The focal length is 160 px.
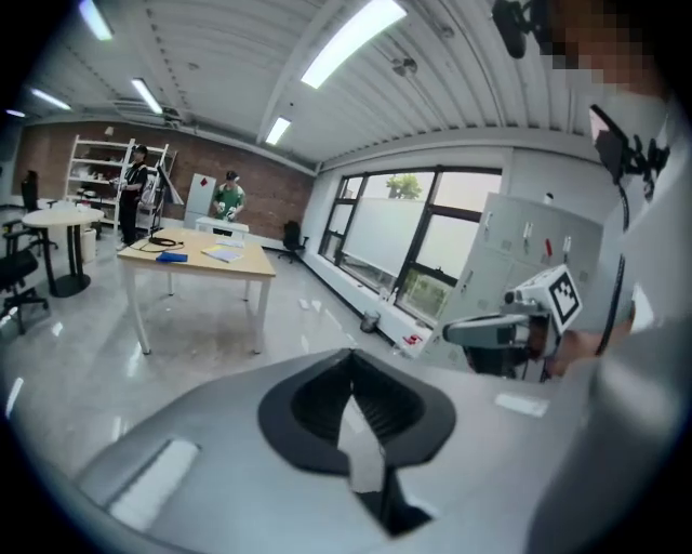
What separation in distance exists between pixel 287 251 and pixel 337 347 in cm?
376.6

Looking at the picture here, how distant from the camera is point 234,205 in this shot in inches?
91.58

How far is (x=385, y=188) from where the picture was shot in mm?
2813

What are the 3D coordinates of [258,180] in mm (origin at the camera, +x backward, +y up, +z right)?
(-3632, 2308, -2305)

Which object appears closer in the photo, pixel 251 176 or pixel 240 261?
pixel 240 261

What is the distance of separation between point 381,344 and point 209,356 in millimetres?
1748

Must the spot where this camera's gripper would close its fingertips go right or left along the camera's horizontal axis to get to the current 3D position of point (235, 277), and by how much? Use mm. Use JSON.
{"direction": "left", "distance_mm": 684}

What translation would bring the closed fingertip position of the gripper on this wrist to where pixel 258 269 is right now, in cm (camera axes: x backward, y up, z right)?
(-88.6, 4.9, -59.2)

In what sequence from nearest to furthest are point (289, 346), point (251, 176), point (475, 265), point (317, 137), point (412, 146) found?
point (475, 265)
point (289, 346)
point (412, 146)
point (317, 137)
point (251, 176)

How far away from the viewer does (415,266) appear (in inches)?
83.24

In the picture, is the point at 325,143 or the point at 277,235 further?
the point at 277,235

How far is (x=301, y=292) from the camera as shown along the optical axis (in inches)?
101.53

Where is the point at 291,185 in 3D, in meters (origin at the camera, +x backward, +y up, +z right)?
(-4.169, 2.348, -1.589)

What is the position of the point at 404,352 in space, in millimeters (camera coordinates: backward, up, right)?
(-1289, -718, 491)

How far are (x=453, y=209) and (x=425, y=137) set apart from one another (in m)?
1.055

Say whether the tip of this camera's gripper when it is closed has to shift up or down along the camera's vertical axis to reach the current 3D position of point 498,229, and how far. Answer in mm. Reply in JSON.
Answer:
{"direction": "up", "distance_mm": 321}

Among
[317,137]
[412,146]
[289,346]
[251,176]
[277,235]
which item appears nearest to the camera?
[289,346]

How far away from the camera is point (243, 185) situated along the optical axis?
3.472 metres

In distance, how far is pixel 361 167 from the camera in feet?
9.888

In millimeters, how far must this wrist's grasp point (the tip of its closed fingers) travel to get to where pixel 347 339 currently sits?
1840

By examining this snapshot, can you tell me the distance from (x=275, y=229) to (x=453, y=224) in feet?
14.041

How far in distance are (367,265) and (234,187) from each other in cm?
267.9

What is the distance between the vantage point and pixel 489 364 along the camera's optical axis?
159mm

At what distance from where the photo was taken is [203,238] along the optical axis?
1.163 metres

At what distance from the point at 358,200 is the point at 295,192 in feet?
7.023

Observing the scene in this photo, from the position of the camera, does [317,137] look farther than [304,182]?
No

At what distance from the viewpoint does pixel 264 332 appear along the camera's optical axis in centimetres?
141.2
